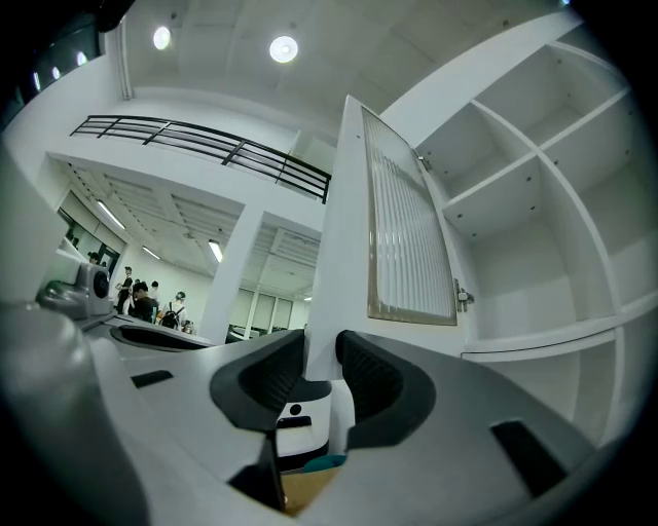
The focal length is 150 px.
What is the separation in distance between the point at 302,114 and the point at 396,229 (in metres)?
3.997

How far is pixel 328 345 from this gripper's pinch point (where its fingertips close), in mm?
15

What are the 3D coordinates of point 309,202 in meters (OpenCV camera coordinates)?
(-0.201, -0.730, 1.950)

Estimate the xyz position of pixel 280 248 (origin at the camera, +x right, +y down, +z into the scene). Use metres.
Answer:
(-0.779, -0.190, 2.615)

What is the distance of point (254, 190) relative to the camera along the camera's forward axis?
1653mm

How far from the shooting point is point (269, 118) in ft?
8.602

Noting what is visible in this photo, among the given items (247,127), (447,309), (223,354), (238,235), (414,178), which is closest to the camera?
(223,354)

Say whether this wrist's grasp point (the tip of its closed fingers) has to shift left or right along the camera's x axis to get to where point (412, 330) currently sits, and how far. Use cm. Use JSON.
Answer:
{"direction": "right", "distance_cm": 10.4}

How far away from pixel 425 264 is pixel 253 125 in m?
3.952

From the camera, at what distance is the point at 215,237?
2.772 m

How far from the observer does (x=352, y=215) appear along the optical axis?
0.151 meters

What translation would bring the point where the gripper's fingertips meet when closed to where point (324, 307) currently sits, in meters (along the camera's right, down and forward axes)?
(0.006, -0.016, 0.009)

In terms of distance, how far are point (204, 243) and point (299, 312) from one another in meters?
4.062

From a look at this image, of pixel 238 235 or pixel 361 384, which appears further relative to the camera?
pixel 238 235

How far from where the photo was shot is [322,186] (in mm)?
2457

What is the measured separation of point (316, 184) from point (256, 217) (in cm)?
127.7

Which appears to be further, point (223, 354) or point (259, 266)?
point (259, 266)

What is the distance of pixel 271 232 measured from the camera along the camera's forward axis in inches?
87.99

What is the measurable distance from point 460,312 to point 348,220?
261 mm

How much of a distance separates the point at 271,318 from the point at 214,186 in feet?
17.085

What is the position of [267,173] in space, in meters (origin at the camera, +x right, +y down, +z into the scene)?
(-0.856, -1.279, 2.071)

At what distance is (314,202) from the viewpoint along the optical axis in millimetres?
1984

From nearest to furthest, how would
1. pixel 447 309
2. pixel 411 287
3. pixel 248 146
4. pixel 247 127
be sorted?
pixel 411 287 → pixel 447 309 → pixel 248 146 → pixel 247 127

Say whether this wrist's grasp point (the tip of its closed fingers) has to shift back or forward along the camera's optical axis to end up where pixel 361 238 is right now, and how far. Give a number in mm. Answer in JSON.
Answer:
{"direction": "forward", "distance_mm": 44}

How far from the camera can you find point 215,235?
2700 mm

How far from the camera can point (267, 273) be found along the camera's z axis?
12.294 feet
